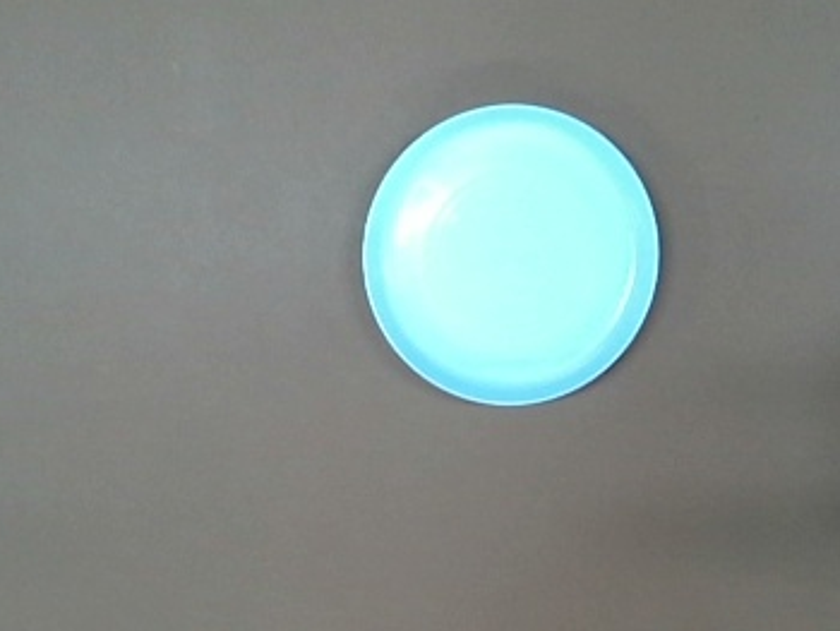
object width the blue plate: 18.4 centimeters
